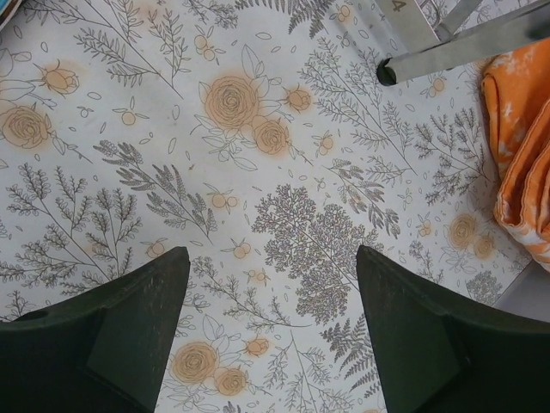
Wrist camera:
Between the spot at pixel <36, 265> and the spot at pixel <508, 289>, the object deeper in the scene is the spot at pixel <508, 289>.
The depth at the spot at pixel <294, 83> is 11 inches.
The distance from the camera to the spot at pixel <81, 237> is 10 inches.
